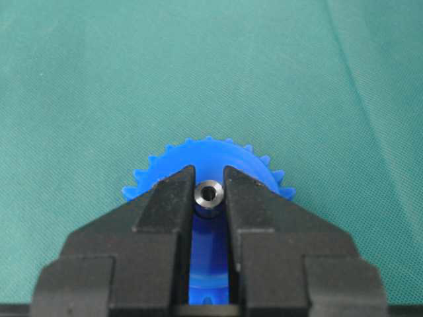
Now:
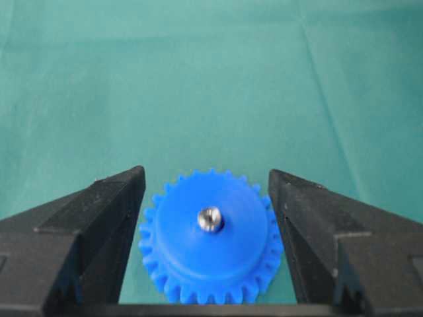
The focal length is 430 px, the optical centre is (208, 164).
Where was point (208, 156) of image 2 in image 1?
[205, 123]
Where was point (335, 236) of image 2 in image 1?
on the gripper
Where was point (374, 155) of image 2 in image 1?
[405, 121]
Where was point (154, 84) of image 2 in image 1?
[140, 37]
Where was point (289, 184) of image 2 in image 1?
on the gripper
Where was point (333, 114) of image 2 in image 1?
[354, 73]
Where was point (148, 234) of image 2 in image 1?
hidden
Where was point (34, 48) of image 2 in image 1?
out of view
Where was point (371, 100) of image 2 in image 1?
[399, 56]
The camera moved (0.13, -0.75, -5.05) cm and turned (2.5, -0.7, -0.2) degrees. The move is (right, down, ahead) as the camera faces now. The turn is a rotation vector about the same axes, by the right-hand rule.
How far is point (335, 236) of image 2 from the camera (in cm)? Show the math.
In image 1: it moves with the camera, so can't triangulate
Depth ~ 9.8 cm
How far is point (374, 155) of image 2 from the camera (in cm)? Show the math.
In image 1: (405, 121)
Lens distortion: small
Without the rotation = (405, 121) rotated by (-2.5, 0.7, 0.2) degrees = (411, 140)
Parallax in x = 411 - 374 = 37 px
Pixels from centre = 411 - 208 = 203 px
Depth = (focal length * move right - pixels from centre * move ahead) / parallax = (430 * 0.13 - 203 * (-5.05)) / 37 = (55.9 - (-1025.15)) / 37 = 1081.05 / 37 = 29.2 cm
